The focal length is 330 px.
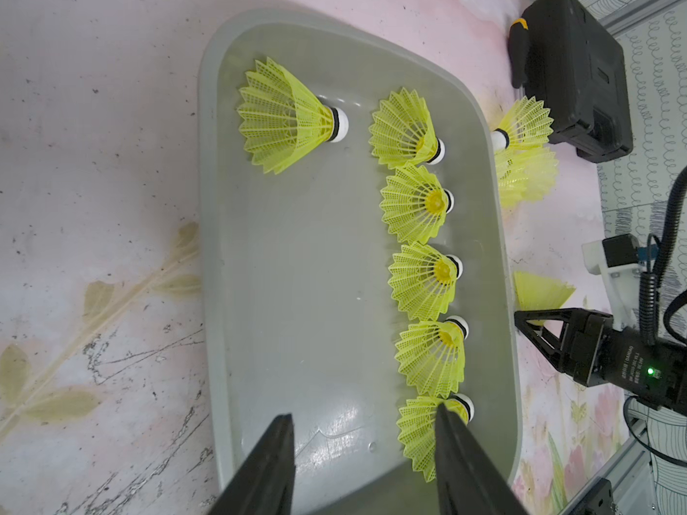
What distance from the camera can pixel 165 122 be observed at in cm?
21.6

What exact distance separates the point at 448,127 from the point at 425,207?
0.082 meters

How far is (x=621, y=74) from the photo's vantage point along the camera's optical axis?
0.511m

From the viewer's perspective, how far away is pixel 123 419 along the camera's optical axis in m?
0.196

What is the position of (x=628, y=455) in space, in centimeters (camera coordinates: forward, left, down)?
(55.2, -50.2, 32.6)

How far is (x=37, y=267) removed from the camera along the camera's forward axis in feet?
0.596

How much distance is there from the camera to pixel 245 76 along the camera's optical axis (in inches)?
8.50

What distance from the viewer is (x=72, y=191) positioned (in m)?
0.191

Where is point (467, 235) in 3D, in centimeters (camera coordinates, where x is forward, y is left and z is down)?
(32.2, -12.5, -2.1)

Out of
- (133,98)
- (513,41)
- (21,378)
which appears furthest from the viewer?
(513,41)

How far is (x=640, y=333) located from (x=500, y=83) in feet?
1.082

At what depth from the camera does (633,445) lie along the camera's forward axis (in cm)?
57.0

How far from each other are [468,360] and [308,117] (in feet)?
0.864

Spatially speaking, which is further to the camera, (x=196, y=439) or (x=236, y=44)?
(x=196, y=439)

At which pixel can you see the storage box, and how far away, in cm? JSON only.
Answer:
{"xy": [209, 216], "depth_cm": 16.6}

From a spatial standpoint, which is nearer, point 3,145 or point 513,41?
point 3,145

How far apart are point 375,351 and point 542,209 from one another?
0.350 m

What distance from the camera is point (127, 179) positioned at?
0.204 m
